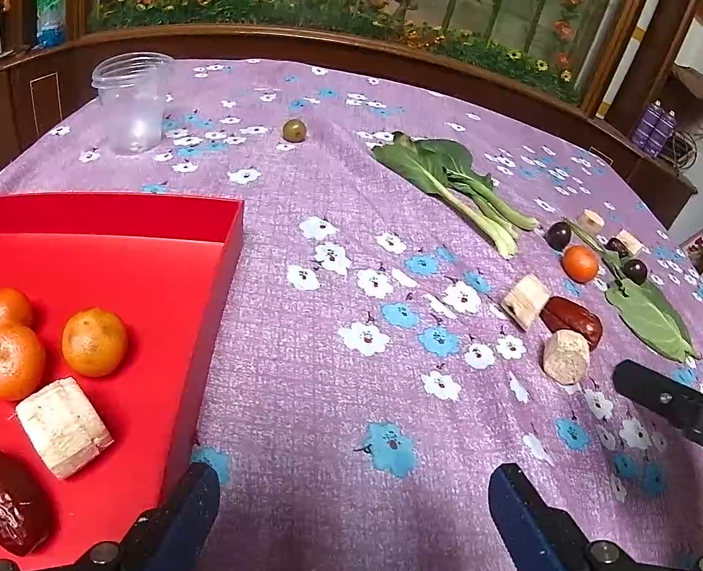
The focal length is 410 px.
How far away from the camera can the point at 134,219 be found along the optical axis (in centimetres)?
23.6

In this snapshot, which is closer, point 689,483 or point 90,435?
point 90,435

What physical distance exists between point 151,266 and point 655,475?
0.348 meters

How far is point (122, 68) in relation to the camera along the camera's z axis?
29.3cm

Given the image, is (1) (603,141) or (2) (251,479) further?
(1) (603,141)

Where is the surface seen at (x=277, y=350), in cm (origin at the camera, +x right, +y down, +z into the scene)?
(-3.8, 3.2, 20.3)

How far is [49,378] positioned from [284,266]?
5.97 inches

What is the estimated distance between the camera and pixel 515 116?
50.37 inches

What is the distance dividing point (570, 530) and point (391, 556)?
0.094 meters

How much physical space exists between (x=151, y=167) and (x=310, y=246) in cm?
17.5

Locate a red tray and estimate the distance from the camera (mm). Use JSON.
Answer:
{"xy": [224, 256], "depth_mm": 202}

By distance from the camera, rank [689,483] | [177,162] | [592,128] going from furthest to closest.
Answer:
[592,128]
[177,162]
[689,483]

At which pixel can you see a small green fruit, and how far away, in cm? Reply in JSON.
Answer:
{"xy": [294, 130], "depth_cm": 37.9}

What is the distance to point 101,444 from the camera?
131 millimetres

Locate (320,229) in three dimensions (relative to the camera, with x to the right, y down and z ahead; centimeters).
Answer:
(-2.1, -3.9, 28.0)

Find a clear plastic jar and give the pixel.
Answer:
[133, 104]

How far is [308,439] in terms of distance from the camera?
0.170 m

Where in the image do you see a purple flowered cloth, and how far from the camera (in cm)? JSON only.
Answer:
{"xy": [357, 375], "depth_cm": 20.1}

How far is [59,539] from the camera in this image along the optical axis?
0.108m

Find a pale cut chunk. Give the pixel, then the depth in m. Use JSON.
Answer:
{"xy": [63, 428], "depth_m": 0.119}

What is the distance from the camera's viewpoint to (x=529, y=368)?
9.04 inches

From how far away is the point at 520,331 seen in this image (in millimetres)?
253
